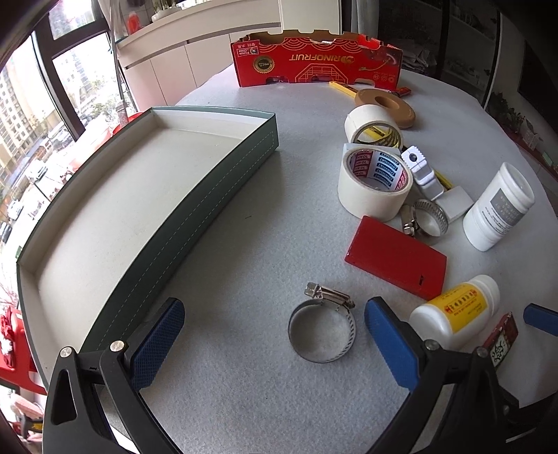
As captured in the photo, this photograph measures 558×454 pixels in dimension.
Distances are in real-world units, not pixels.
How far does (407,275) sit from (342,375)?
67 millimetres

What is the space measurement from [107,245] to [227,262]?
11.5 cm

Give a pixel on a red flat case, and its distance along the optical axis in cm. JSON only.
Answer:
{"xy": [396, 258], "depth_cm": 11.3}

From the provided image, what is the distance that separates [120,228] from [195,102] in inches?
10.21

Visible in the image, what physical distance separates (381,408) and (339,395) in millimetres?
27

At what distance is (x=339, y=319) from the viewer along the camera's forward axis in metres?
0.11

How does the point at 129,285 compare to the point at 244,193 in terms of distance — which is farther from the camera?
the point at 244,193

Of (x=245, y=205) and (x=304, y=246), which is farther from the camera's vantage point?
(x=245, y=205)

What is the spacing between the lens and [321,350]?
101 millimetres

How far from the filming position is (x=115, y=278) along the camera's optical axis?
128 millimetres

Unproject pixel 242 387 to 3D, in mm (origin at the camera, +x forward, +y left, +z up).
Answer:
(94, 17, -80)

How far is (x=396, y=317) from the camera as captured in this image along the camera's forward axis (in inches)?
3.26

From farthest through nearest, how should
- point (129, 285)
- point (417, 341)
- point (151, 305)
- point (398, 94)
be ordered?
point (398, 94)
point (151, 305)
point (129, 285)
point (417, 341)

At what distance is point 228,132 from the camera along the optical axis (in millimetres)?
201

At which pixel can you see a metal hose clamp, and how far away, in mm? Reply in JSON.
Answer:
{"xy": [323, 332], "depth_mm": 107}

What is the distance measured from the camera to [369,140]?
188 millimetres

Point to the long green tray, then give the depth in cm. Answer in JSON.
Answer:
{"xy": [195, 217], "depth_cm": 13.1}

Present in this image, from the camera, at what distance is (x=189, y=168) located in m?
0.18

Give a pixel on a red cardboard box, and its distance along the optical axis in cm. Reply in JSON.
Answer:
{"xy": [317, 63], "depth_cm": 26.0}

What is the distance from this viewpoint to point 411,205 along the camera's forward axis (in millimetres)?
129

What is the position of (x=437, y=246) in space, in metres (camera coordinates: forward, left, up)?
(0.124, -0.120, -0.006)
